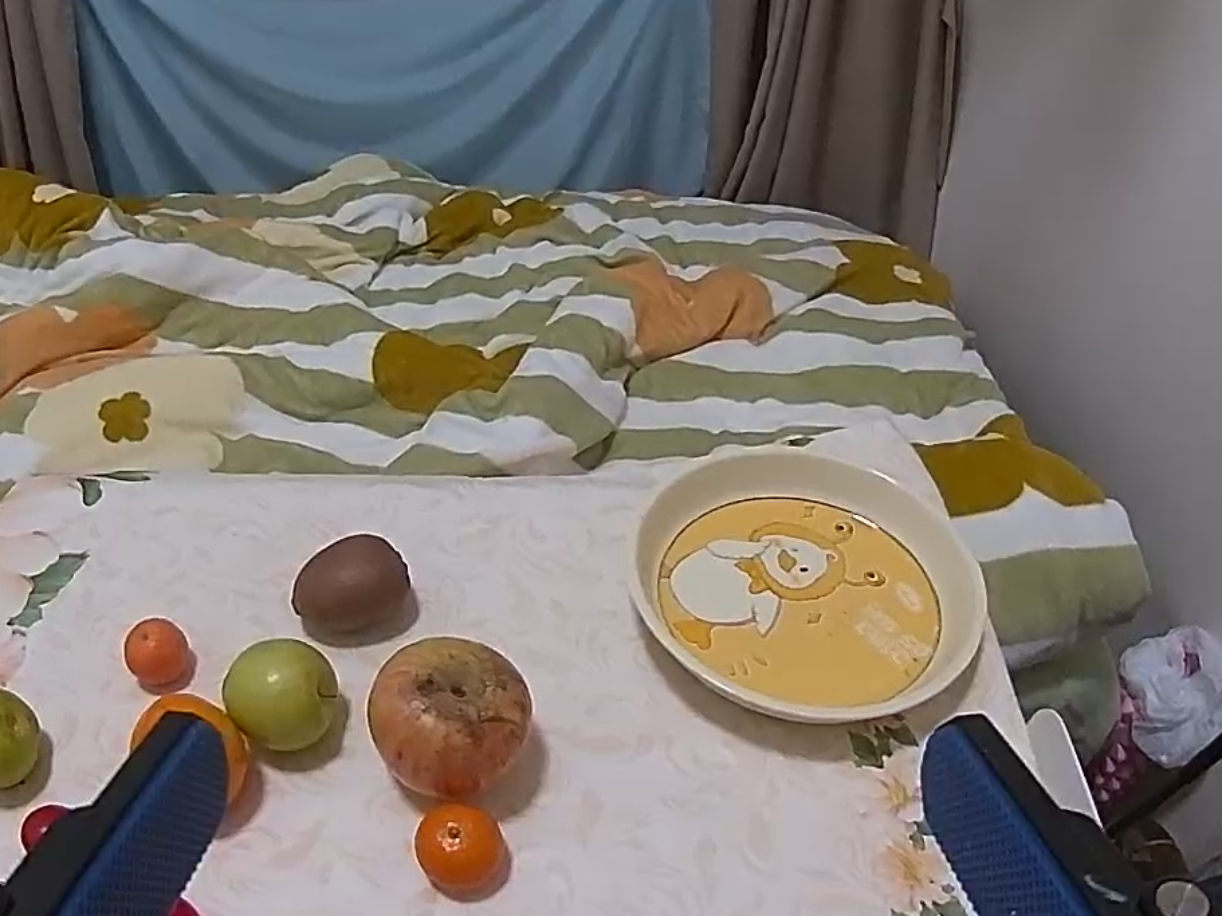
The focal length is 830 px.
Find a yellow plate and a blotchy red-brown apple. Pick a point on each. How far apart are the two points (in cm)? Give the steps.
Yellow plate: at (796, 582), depth ≈ 45.3 cm
Blotchy red-brown apple: at (446, 703), depth ≈ 32.6 cm
Offset in the image plane ≈ 18.2 cm
Depth offset = 45.3 - 32.6 = 12.7 cm
Distance = √(offset in the image plane² + depth offset²) = √(18.2² + 12.7²) = 22.2 cm
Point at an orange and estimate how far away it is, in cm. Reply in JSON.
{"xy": [460, 849], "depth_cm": 30.8}
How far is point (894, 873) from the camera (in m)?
0.32
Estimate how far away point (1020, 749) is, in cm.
35.2
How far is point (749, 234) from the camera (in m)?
1.27
